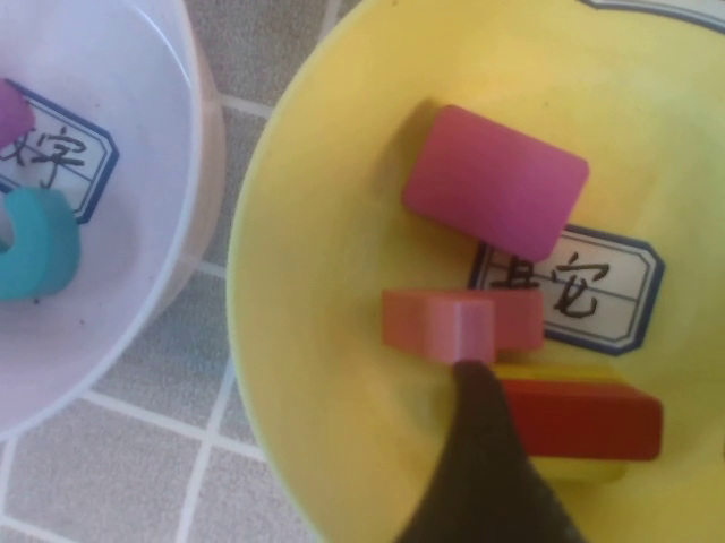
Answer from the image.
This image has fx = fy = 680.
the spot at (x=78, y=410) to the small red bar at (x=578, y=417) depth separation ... 4.9 centimeters.
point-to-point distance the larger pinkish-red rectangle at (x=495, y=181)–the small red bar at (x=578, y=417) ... 4.9 centimeters.
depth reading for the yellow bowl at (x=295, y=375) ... 12.9 centimeters.
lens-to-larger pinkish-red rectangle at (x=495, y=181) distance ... 13.9 centimeters.
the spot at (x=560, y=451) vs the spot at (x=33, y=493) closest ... The spot at (x=560, y=451).
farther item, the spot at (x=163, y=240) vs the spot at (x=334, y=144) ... The spot at (x=163, y=240).
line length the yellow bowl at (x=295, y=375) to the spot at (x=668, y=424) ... 8.0 centimeters.
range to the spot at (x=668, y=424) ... 14.6 centimeters.
